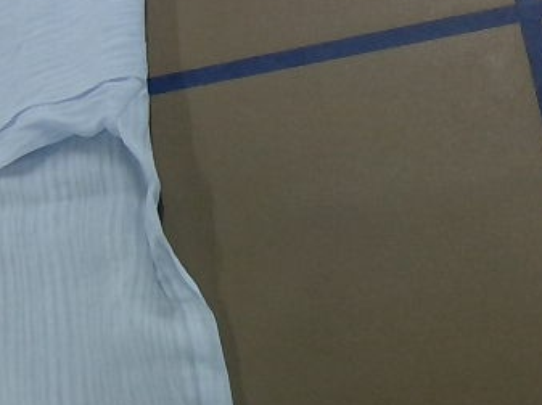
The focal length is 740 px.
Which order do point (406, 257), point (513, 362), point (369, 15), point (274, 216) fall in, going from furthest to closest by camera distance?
1. point (369, 15)
2. point (274, 216)
3. point (406, 257)
4. point (513, 362)

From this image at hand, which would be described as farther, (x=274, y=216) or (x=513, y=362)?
(x=274, y=216)

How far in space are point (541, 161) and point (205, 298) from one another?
15.8 centimetres

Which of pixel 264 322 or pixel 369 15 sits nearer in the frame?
pixel 264 322

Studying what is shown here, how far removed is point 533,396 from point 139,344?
0.166m

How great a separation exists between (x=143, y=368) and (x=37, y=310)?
0.059 m

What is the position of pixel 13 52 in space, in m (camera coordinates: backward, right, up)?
(-0.399, -0.130, 0.076)

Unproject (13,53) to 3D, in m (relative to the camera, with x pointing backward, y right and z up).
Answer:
(-0.398, -0.130, 0.075)

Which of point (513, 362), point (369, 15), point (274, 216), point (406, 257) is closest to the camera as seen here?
point (513, 362)

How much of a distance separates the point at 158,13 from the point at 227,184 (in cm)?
10.4

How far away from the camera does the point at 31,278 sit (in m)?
0.348

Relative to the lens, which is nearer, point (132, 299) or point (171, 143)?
point (132, 299)

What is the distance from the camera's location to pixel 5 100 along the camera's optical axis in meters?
0.386

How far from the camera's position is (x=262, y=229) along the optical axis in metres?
0.335

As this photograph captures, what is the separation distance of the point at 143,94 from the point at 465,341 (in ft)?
0.618

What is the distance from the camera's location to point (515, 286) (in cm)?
29.9

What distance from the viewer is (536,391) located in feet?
0.926

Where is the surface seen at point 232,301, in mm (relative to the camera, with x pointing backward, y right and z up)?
(-326, -17, -43)

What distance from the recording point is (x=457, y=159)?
0.325 meters

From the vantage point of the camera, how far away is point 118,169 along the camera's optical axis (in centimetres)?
35.6

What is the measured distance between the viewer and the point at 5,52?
0.401m

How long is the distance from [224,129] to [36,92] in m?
0.097

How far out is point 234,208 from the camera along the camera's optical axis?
0.342 meters
